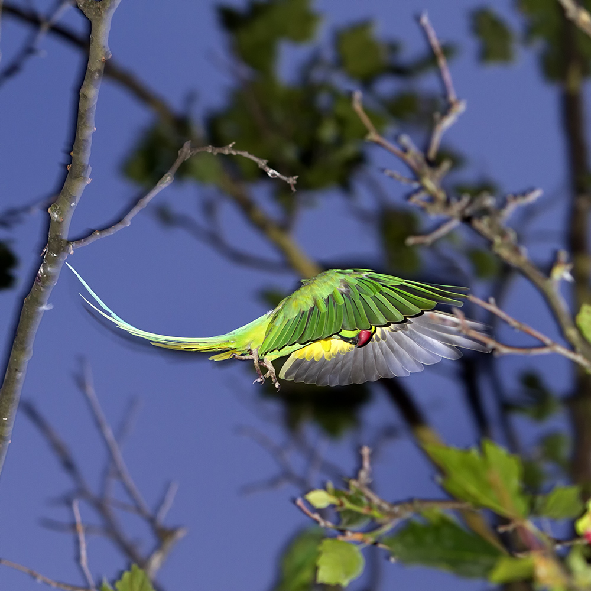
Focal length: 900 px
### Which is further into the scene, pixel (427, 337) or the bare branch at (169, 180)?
Pixel (427, 337)

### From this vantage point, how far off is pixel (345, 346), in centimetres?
122.8 cm

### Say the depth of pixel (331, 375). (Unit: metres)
1.200 m

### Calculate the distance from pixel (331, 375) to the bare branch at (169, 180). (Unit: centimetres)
43.1 cm

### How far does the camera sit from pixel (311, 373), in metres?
1.206 m

